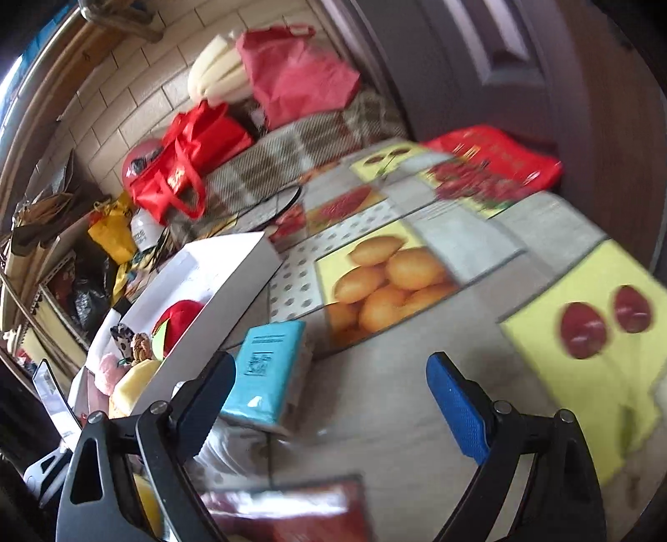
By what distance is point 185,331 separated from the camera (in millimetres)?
198

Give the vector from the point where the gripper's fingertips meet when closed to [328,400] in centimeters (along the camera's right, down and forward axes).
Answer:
(-0.2, 3.6, 1.7)

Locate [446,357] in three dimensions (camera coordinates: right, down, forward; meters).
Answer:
(0.051, 0.033, 0.102)

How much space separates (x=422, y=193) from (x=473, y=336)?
190mm

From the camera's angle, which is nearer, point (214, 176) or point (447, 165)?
point (447, 165)

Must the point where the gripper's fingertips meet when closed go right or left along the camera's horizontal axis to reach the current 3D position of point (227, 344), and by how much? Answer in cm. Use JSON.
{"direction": "left", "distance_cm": 10.2}

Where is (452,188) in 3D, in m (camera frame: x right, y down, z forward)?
(0.133, -0.104, 0.247)

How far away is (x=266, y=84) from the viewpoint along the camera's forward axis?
1.596 ft

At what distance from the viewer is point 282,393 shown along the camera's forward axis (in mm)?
134

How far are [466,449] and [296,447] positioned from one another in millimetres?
101

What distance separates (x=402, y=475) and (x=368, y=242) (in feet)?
0.66

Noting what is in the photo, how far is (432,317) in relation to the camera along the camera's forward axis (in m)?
0.15

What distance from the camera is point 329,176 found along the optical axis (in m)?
0.46

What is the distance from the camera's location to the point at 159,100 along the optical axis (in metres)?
0.67

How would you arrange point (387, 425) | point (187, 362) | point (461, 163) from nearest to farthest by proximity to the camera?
point (387, 425) < point (187, 362) < point (461, 163)

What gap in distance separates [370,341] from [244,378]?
0.09 meters

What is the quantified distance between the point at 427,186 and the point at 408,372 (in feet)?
0.74

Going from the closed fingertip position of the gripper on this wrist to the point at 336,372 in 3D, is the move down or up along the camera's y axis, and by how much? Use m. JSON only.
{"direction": "down", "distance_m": 0.021}

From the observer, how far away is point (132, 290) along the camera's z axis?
603 mm

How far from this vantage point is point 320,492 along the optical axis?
0.333ft

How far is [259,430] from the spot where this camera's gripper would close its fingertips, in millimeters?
72

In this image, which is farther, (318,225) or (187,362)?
(318,225)

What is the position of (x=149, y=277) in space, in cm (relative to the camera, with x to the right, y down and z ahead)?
(-51.1, -1.4, 59.4)

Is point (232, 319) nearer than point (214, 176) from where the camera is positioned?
Yes

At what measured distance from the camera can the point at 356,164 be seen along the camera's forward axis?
1.455ft

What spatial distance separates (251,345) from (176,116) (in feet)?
2.56

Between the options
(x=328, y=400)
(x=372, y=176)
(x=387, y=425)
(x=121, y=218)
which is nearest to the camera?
(x=387, y=425)
